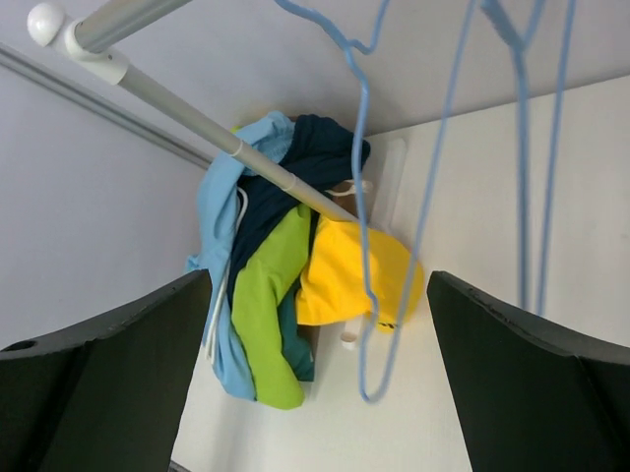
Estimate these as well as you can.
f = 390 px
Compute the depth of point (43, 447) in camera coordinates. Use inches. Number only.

2.6

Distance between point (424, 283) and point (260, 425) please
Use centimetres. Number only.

41.7

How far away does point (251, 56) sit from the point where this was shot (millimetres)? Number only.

582

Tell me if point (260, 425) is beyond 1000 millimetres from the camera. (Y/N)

N.

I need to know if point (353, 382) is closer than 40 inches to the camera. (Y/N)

Y.

